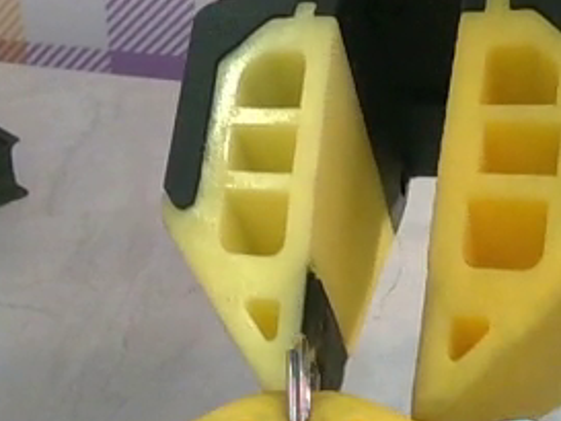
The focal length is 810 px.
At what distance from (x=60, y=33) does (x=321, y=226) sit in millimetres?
712

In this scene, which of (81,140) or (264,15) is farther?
(81,140)

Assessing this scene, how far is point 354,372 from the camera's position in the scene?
1.324ft

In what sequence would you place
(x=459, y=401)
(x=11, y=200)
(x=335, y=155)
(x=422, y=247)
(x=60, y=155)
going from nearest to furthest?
(x=459, y=401), (x=335, y=155), (x=422, y=247), (x=11, y=200), (x=60, y=155)

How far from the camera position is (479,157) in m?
0.111

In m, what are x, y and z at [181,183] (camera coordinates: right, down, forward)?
(-0.015, -0.004, 0.126)

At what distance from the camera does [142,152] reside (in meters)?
0.579

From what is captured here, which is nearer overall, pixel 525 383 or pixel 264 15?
pixel 525 383

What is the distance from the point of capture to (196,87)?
0.431 feet

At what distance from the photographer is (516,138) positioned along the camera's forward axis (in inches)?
4.38

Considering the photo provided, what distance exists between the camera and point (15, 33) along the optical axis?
785 millimetres

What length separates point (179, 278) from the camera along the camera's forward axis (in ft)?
1.522

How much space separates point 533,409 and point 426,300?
0.071 feet

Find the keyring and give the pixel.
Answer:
[303, 393]

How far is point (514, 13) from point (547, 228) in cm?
3.3

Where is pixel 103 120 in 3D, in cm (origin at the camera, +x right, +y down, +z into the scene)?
(-13.6, -7.0, 62.1)

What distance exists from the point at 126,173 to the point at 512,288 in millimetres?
474

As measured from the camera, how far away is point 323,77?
4.83 inches
